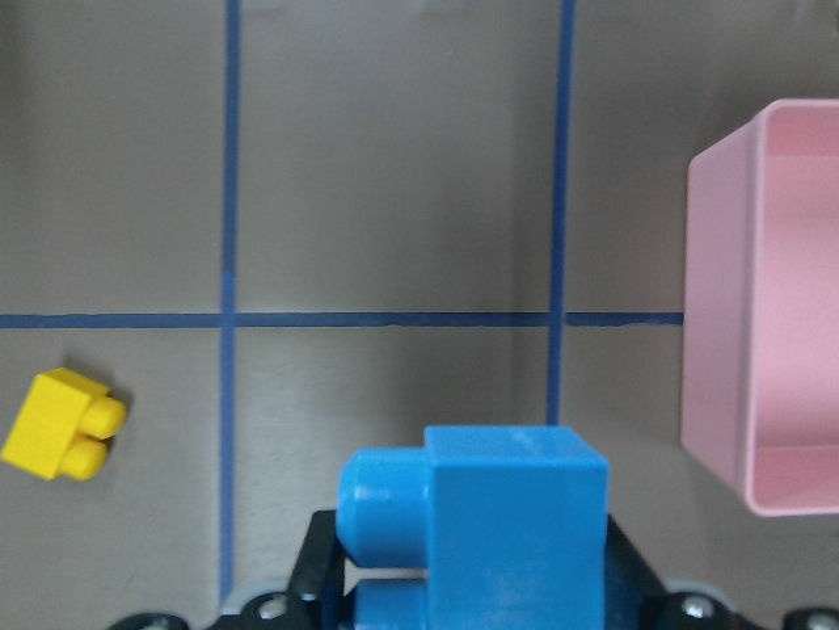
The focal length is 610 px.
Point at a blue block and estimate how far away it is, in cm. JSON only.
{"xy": [496, 508], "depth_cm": 12.8}
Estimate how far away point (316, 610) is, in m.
0.117
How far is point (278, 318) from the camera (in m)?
0.450
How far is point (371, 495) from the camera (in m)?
0.133
